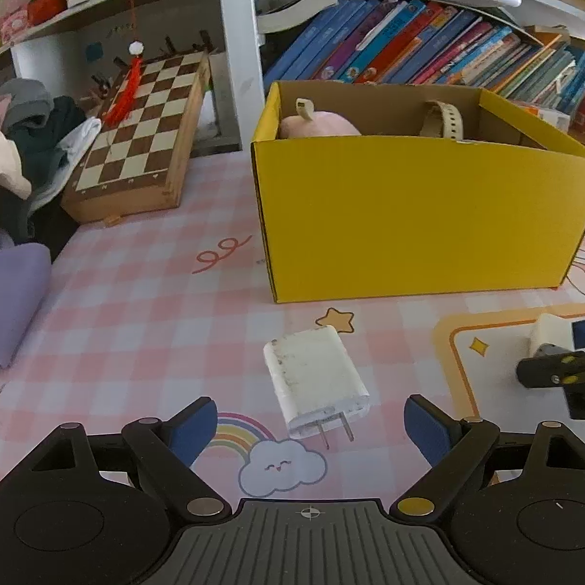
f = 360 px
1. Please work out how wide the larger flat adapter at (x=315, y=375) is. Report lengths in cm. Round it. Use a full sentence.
To grasp the larger flat adapter at (x=315, y=375), the gripper must open about 4 cm.
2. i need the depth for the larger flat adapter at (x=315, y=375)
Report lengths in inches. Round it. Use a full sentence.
The distance between the lens and the larger flat adapter at (x=315, y=375) is 7 in.
